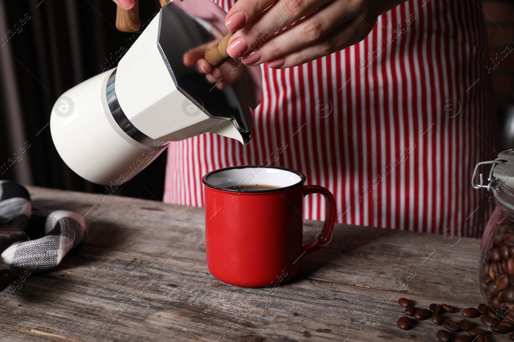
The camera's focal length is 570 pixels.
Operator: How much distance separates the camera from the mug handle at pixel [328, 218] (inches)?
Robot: 19.0 inches
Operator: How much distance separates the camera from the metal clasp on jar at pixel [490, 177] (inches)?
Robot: 16.6 inches
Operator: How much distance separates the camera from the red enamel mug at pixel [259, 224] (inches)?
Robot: 17.4 inches
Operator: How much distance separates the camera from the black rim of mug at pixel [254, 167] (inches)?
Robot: 19.7 inches
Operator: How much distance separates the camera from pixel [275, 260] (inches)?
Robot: 17.7 inches
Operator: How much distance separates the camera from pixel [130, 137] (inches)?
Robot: 18.4 inches
